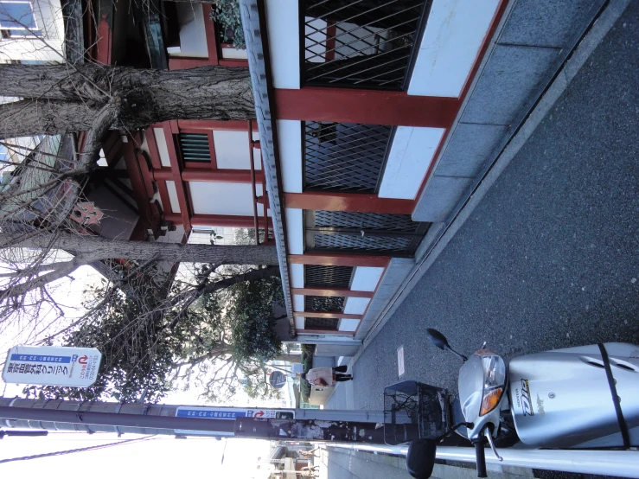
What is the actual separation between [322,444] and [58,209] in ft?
38.5

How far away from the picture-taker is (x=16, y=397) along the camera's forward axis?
184 inches

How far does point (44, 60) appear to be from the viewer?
24.5ft

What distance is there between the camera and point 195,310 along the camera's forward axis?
11.3m

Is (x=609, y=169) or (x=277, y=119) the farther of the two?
(x=277, y=119)

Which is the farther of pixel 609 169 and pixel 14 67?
pixel 14 67

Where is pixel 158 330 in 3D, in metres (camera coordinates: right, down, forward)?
(-3.26, 1.85, 9.29)

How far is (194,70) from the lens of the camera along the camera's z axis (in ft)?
18.0

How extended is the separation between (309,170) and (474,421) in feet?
9.97

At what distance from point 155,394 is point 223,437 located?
5887 mm

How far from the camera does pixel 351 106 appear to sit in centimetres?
380

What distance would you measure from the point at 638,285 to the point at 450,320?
2820 mm

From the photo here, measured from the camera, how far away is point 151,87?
5.44 meters

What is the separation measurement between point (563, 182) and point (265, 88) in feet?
7.69

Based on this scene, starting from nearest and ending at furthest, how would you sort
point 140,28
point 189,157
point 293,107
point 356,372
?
point 293,107, point 140,28, point 189,157, point 356,372

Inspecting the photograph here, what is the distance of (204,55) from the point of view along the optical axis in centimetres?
802

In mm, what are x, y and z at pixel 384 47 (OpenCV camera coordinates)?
(521, -1545, 3676)

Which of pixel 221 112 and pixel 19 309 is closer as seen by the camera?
pixel 221 112

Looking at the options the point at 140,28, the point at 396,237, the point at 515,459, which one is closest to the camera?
the point at 515,459

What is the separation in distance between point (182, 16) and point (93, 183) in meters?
3.82

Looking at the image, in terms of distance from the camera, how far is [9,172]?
24.7 feet

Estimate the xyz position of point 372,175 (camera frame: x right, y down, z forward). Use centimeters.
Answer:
(58, -70, 499)

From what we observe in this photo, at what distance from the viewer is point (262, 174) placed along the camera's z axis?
29.8ft
